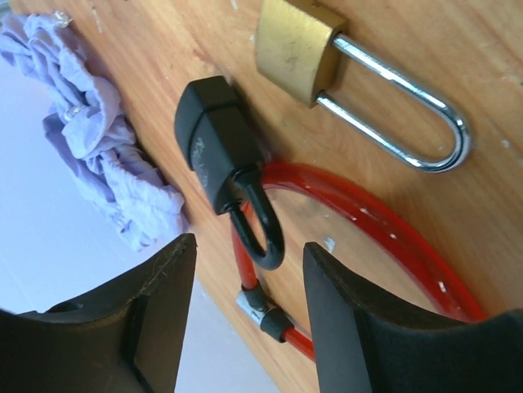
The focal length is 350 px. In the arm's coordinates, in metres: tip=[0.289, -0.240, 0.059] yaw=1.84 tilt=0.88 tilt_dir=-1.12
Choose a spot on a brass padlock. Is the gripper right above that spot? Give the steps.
Brass padlock: pixel (295, 49)
Where the gripper would land: (265, 232)
Error right in the image ~ -0.016 m (measured in the arm's xy plane; from this camera angle, the point appears right of the landing spot)
Error up in the image ~ 0.070 m
Image right, in the arm's axes = (cos(yaw), sin(yaw)) = (cos(1.84), sin(1.84)) = (-0.266, 0.964)
Image up, in the arm's axes = (-sin(yaw), cos(yaw)) = (-0.964, -0.266)
Move = error right * image right + error up * image up = -0.016 * (-0.266, 0.964) + 0.070 * (-0.964, -0.266) = (-0.063, -0.034) m
Target = tip + move = (0.289, -0.240) + (-0.063, -0.034) = (0.226, -0.274) m
Distance to move = sqrt((-0.063)**2 + (-0.034)**2) = 0.072 m
Lined up (within 0.02 m)? 0.072 >= 0.02, so no
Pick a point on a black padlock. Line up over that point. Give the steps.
Black padlock: pixel (213, 143)
Where the gripper would land: (265, 232)
Error right in the image ~ -0.042 m
Error up in the image ~ 0.017 m
Image right, in the arm's axes = (cos(yaw), sin(yaw)) = (cos(1.84), sin(1.84)) = (-0.266, 0.964)
Image up, in the arm's axes = (-sin(yaw), cos(yaw)) = (-0.964, -0.266)
Move = error right * image right + error up * image up = -0.042 * (-0.266, 0.964) + 0.017 * (-0.964, -0.266) = (-0.005, -0.045) m
Target = tip + move = (0.289, -0.240) + (-0.005, -0.045) = (0.284, -0.285) m
Distance to move = sqrt((-0.005)**2 + (-0.045)**2) = 0.045 m
Already lined up (within 0.02 m)? 0.045 >= 0.02, so no
